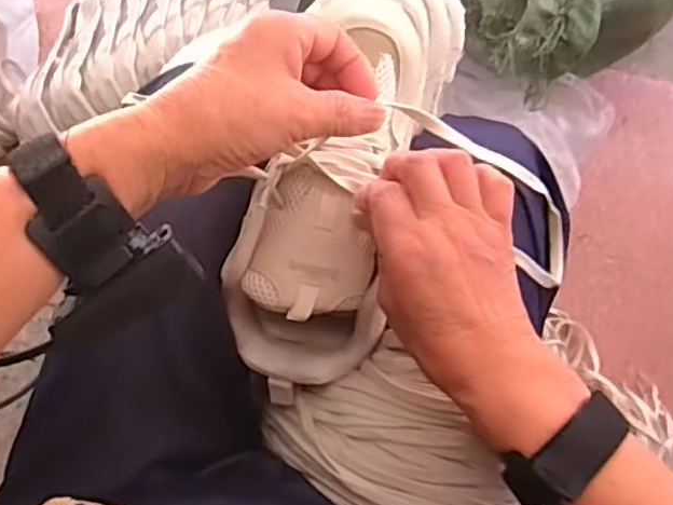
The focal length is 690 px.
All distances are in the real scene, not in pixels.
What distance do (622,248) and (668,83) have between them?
0.240 metres

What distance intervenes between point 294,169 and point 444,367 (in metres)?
0.141

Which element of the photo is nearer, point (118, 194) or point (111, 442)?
point (118, 194)

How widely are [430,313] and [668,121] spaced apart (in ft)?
2.532

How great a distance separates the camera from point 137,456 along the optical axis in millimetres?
412

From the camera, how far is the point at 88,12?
84.3cm

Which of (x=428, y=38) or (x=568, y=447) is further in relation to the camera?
(x=428, y=38)

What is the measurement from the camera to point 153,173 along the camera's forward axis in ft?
0.926

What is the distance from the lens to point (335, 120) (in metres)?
0.319

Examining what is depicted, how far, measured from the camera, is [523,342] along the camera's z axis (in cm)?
33.0

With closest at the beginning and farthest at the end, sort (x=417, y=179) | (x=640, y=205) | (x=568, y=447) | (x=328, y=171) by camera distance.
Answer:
(x=568, y=447) < (x=417, y=179) < (x=328, y=171) < (x=640, y=205)

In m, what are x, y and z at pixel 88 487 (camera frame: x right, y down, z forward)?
(-0.144, 0.136, 0.401)

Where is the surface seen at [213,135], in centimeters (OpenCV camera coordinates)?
(-5.1, -4.9, 28.4)

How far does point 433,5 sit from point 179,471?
1.123 ft

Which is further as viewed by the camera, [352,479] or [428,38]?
[428,38]

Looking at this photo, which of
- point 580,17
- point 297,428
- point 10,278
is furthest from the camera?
point 580,17

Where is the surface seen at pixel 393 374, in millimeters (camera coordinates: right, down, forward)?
(33, 71, 409)

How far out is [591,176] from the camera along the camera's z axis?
3.072 feet

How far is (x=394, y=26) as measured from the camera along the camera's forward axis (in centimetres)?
40.8

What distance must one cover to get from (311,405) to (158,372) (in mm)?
96

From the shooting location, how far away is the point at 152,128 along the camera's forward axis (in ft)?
0.901

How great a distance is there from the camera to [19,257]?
260mm

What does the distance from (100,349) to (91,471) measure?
7.2 centimetres
